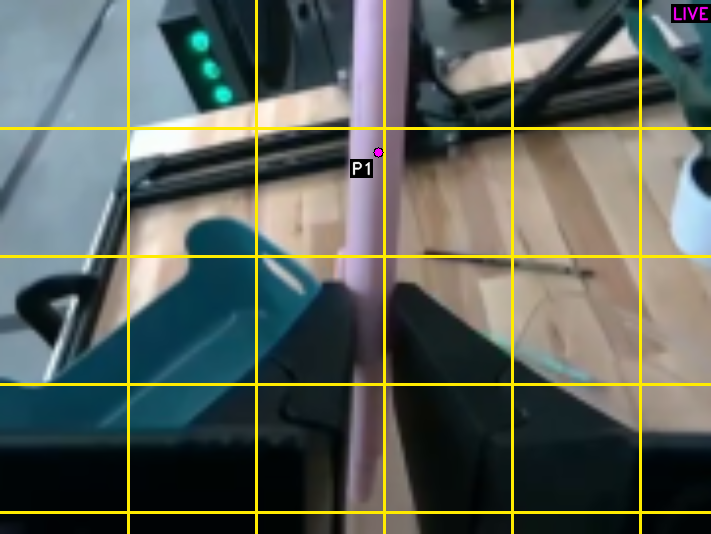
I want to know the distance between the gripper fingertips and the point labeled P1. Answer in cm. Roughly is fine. My estimate: 3 centimeters.
